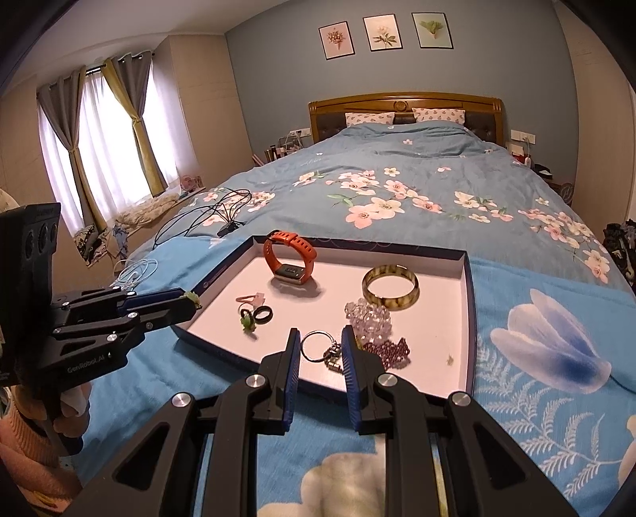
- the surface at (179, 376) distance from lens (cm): 20.5
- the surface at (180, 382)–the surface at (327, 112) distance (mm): 2425
